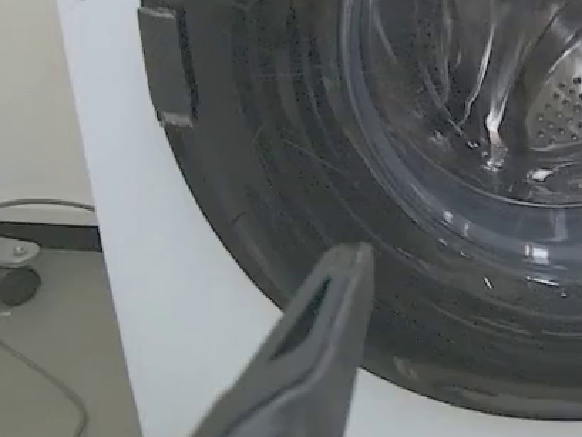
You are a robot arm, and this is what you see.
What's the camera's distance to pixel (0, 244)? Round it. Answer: Roughly 111 cm.
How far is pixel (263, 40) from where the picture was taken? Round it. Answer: Roughly 41 cm.
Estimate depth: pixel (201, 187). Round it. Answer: Roughly 44 cm.
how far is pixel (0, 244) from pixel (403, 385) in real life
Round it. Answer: Roughly 78 cm.
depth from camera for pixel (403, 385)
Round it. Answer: Roughly 49 cm.
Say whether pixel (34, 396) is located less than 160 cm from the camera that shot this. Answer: Yep.
